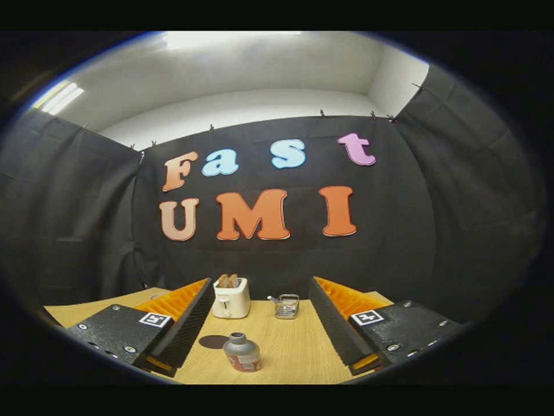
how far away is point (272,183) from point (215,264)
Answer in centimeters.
57.3 centimeters.

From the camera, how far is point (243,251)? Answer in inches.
36.0 inches.

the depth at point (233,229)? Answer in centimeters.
93.8 centimeters.

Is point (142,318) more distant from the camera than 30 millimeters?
Yes.

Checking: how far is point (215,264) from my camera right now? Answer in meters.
0.921 meters.

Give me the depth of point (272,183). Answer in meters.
0.950 meters.

